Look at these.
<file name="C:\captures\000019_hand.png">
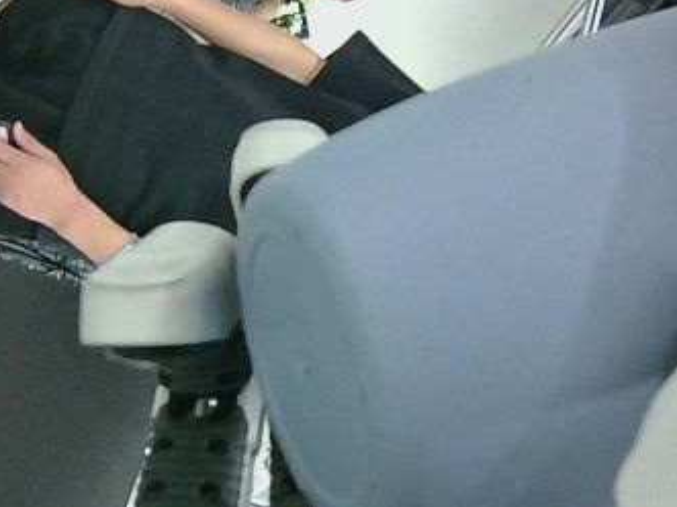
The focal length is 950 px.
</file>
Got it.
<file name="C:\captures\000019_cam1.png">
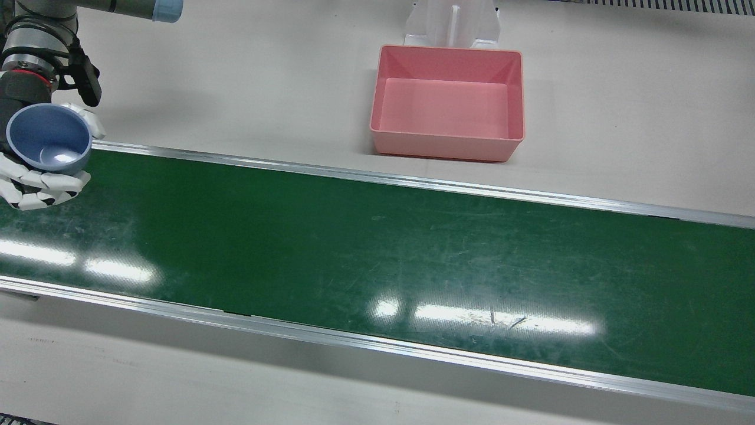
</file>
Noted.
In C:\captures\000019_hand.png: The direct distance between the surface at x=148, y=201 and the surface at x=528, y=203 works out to 1.23 m.
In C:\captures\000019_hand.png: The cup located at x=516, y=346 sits 0.10 m from the camera.
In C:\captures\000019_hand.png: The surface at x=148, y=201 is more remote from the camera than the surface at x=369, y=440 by 1.20 m.
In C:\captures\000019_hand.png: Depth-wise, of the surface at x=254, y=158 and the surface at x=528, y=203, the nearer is the surface at x=528, y=203.
